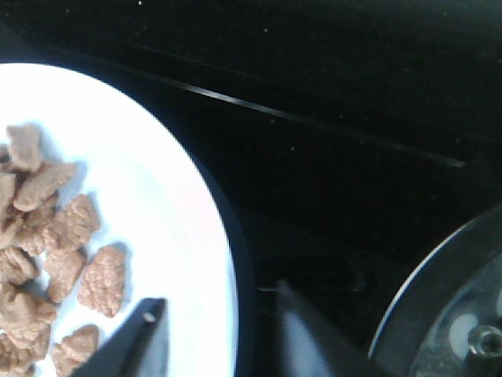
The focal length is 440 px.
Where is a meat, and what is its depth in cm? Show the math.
Position in the image: (7, 262)
Edge pixels: (7, 281), (12, 247)
Apparent size = √((12 - 7)² + (281 - 247)²) = 34 px
Physical size ≈ 1.3 cm
Distance from the camera = focal length · physical size / apparent size = 440 · 1.3 / 34 = 16.8 cm
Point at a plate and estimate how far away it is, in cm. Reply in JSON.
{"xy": [187, 216], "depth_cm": 14.2}
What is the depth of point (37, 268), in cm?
18.0
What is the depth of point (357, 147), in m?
0.161
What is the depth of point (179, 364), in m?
0.148
